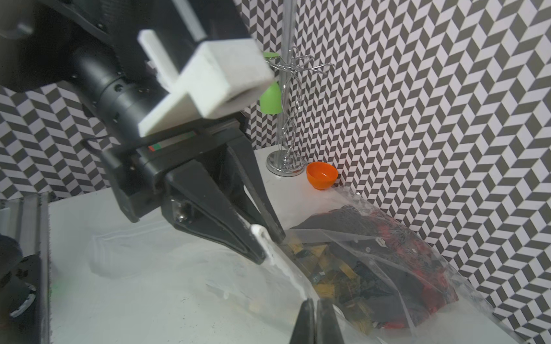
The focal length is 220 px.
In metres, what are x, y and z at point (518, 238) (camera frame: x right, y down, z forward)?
(0.467, 0.119, 0.369)

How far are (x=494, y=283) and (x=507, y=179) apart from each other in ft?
0.707

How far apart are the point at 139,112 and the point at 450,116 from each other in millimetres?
533

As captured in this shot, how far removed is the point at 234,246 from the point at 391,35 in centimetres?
54.3

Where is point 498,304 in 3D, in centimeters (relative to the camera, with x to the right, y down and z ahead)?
(48.0, 26.6, 41.1)

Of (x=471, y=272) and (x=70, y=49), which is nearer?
(x=70, y=49)

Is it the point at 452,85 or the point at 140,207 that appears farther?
the point at 452,85

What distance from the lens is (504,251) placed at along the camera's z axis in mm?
388

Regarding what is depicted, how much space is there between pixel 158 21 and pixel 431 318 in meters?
0.646

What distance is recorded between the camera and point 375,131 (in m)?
0.564

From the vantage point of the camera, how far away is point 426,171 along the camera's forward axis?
483 mm

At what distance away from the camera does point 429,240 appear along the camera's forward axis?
1.672ft

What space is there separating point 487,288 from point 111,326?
0.745m

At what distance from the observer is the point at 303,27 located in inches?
26.62

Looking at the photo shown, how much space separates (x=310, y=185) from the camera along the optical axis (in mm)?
761

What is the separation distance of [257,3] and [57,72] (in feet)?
2.042

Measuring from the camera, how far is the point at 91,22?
0.150 meters

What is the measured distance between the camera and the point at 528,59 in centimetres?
32.2

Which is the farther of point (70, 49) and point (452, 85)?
point (452, 85)

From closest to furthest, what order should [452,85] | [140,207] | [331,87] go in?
[140,207]
[452,85]
[331,87]

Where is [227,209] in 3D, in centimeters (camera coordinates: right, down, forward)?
(-3.0, 2.4, 14.6)

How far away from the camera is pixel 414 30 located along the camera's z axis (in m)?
0.436

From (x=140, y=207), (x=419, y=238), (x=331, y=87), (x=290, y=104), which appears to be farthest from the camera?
(x=290, y=104)
